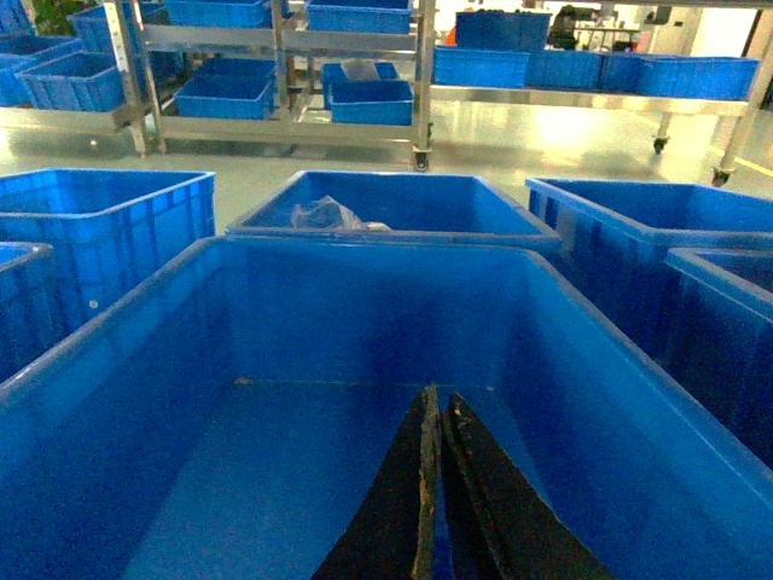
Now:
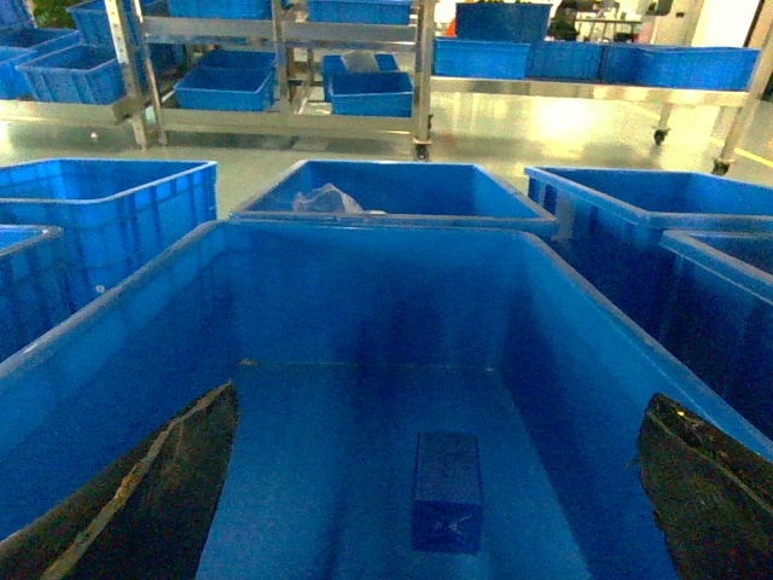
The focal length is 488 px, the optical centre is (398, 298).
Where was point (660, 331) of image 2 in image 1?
[665, 354]
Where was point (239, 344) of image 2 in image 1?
[235, 363]
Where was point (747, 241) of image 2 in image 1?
[753, 259]
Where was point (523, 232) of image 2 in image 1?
[526, 250]
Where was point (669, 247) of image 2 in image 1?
[675, 265]
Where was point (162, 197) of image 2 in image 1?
[158, 210]
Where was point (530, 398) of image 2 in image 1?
[533, 421]
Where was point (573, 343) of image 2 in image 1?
[578, 369]
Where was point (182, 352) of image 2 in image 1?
[175, 375]
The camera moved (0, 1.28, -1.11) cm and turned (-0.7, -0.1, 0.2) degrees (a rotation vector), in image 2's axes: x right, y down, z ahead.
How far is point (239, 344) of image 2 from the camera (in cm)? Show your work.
In image 1: (235, 363)
Lens distortion: small
Corrected for the turn = (235, 363) rotated by (0.7, 0.1, -0.2) degrees = (236, 357)
Parallax in y = 357 − 344 = 13 px
Pixels from centre = 357 − 298 = 59 px
Depth = (focal length × move down − pixels from centre × move ahead) ÷ parallax = (488 × 1.28 − 59 × (-1.11)) ÷ 13 = (624.64 − (-65.49)) ÷ 13 = 690.13 ÷ 13 = 53.1 cm
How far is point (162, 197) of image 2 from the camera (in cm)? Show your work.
In image 1: (158, 210)
Lens distortion: small
Corrected for the turn = (158, 210) rotated by (0.7, 0.1, -0.2) degrees = (158, 205)
Parallax in y = 205 − 197 = 8 px, too small to triangulate
Estimated depth ≈ 71.5 cm
